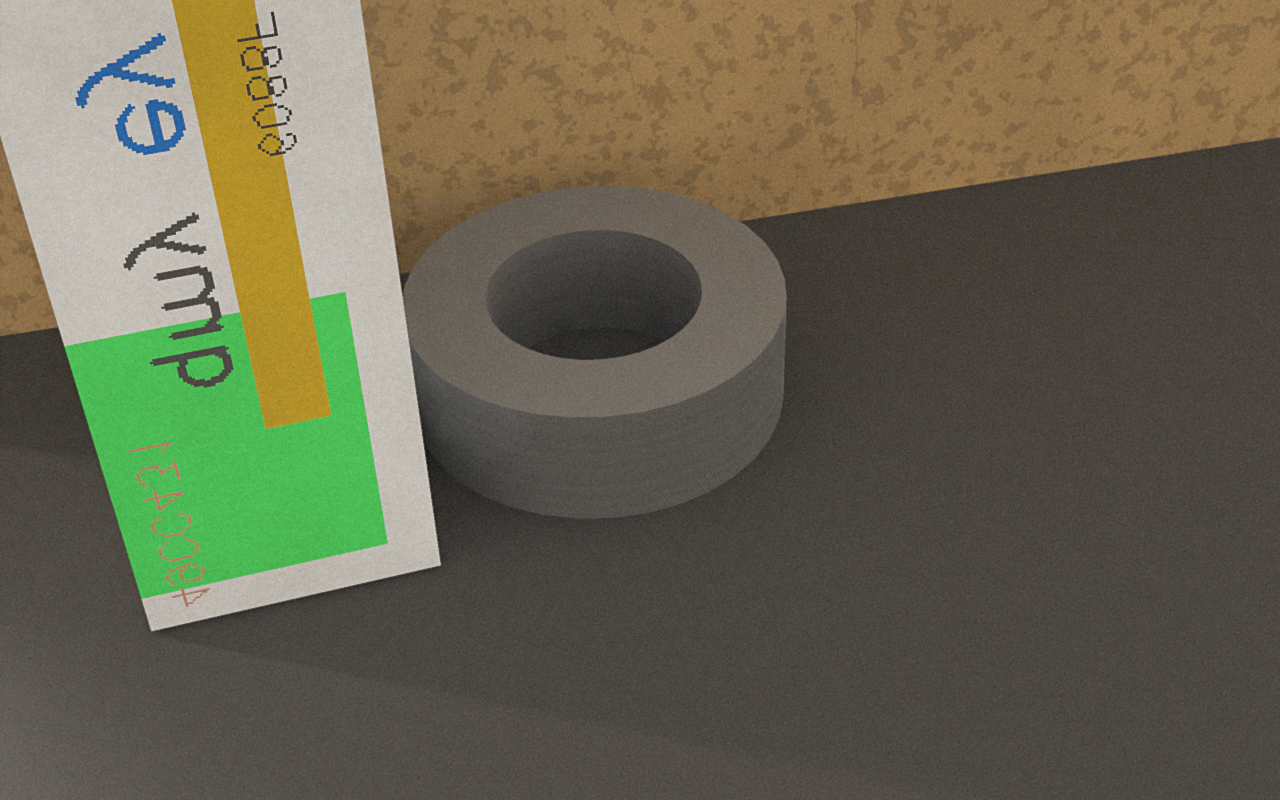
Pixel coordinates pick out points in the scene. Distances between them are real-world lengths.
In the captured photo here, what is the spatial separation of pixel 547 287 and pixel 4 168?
0.085 meters

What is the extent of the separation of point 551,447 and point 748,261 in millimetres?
45

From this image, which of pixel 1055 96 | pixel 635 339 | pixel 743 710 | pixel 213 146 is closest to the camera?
pixel 213 146

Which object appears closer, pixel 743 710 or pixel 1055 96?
pixel 743 710

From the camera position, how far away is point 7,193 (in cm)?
26.9

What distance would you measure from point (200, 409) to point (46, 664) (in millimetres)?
45

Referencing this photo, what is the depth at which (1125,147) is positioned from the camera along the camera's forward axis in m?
0.314

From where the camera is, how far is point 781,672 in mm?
226

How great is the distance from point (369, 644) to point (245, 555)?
0.020 meters

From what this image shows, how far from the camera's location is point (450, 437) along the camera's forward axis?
251 millimetres

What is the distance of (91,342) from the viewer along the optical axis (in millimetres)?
203

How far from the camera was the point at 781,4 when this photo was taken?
279mm

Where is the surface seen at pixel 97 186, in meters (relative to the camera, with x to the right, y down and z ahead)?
(-0.059, -0.023, 0.191)

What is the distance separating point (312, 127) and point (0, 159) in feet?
0.309

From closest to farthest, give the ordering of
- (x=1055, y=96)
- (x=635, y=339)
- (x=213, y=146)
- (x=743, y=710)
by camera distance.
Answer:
(x=213, y=146) < (x=743, y=710) < (x=635, y=339) < (x=1055, y=96)

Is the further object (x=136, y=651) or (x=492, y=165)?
(x=492, y=165)

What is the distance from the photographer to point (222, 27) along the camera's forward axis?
184 millimetres

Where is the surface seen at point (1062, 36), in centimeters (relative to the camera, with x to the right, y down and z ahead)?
(7.1, -6.1, 29.6)

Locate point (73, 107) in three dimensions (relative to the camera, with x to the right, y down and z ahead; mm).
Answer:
(-60, -31, 184)

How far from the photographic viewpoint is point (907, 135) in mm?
301

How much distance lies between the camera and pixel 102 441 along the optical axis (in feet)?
0.695

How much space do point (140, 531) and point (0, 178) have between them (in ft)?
0.250

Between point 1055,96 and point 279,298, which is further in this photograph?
point 1055,96
